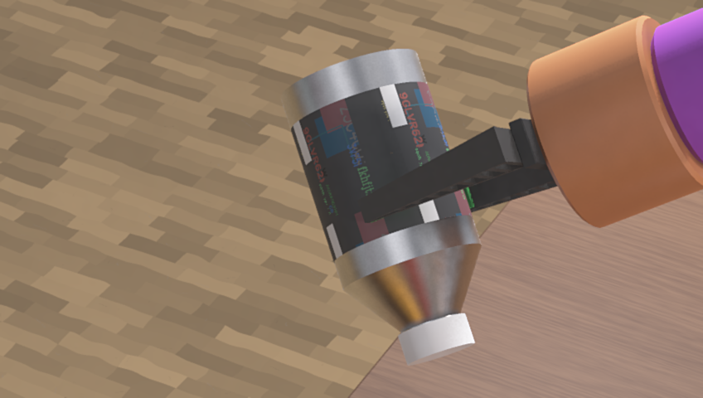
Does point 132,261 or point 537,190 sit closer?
point 537,190

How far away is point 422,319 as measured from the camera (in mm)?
911

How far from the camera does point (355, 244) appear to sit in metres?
0.907

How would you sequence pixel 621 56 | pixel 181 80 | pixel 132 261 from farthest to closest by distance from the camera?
1. pixel 181 80
2. pixel 132 261
3. pixel 621 56

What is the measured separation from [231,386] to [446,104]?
51.2cm

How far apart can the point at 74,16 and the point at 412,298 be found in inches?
65.94

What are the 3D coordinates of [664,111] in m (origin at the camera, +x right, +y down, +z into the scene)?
(0.122, -0.034, 0.852)

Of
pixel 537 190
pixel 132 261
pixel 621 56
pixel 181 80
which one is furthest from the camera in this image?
pixel 181 80

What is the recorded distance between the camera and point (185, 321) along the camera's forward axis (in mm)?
2083

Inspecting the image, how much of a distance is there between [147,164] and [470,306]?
123.3 cm

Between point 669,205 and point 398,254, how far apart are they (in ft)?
0.990

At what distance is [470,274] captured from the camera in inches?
36.24

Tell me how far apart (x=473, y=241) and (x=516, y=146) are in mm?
67

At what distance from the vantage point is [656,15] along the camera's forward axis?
2.535 meters

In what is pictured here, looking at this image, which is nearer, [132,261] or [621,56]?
[621,56]

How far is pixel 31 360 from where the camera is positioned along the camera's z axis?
2036 mm

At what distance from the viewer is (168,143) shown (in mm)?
2321

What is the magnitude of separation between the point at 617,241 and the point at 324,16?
142.5 cm

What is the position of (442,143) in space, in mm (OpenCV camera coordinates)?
(38, -23, 923)

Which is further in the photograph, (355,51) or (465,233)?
(355,51)

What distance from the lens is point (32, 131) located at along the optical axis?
7.667 ft

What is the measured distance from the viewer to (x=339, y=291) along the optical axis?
2.121 meters

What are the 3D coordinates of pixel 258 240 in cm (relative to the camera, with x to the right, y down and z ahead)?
(-9.3, 4.1, 218.6)
